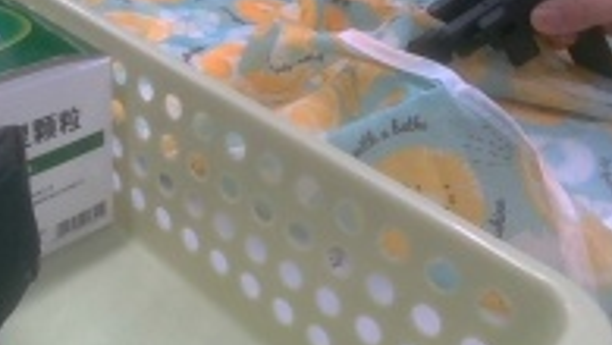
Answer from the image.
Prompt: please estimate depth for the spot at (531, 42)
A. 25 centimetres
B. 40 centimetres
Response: B

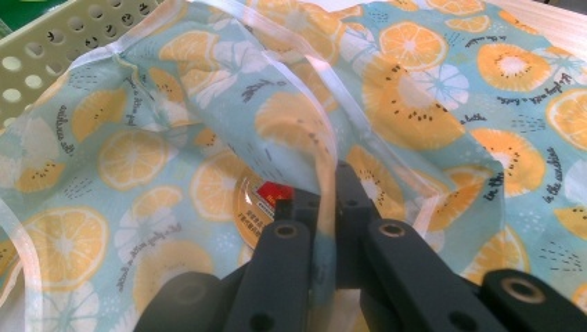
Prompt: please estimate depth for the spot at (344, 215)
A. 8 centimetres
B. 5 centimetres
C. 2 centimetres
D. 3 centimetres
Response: A

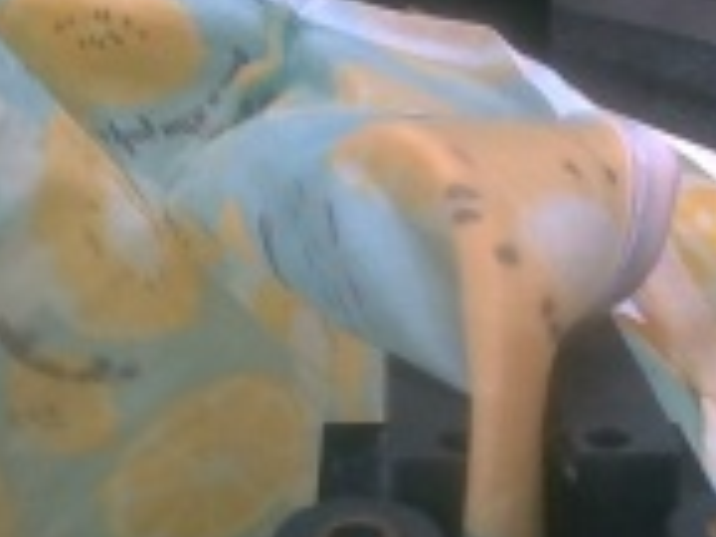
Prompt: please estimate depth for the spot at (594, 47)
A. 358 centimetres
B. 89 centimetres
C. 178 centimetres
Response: C

